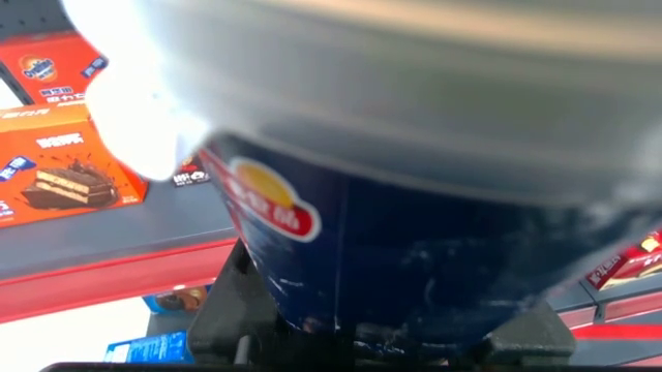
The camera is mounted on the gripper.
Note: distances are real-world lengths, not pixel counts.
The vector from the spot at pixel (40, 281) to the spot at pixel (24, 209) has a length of 7.1 cm.
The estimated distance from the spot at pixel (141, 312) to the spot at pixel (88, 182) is 47.7 cm.
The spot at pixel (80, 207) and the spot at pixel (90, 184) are 3.2 cm apart.
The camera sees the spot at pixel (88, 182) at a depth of 29.0 cm.
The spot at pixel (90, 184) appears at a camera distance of 29.3 cm.
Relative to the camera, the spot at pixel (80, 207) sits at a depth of 30.7 cm.
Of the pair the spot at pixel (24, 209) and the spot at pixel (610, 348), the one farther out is the spot at pixel (610, 348).
